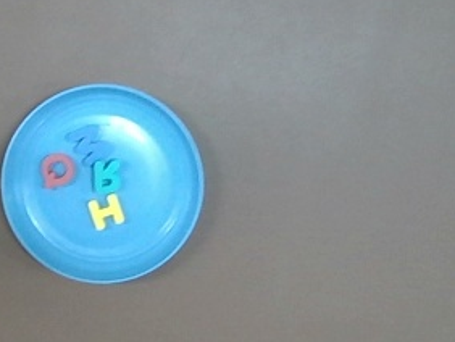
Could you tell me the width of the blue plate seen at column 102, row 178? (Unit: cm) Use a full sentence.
The estimated width of the blue plate seen at column 102, row 178 is 19.7 centimeters.

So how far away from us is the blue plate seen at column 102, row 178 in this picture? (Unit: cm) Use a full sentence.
Seen from the camera, the blue plate seen at column 102, row 178 lies at a depth of 62.8 centimeters.

